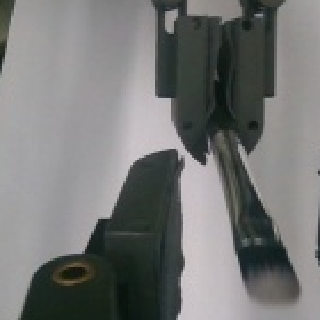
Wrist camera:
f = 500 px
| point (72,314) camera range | 0.065 m. |
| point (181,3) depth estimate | 0.123 m. |
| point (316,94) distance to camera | 0.259 m. |
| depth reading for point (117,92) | 0.259 m. |
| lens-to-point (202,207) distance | 0.241 m. |
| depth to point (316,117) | 0.255 m. |
